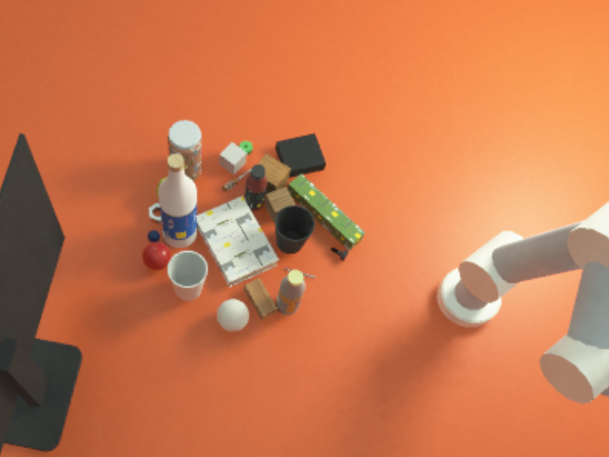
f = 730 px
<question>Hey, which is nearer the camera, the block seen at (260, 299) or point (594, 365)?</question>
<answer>point (594, 365)</answer>
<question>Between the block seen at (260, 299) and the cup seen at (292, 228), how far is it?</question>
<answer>19 cm</answer>
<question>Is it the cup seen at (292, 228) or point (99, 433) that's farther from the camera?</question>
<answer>the cup seen at (292, 228)</answer>
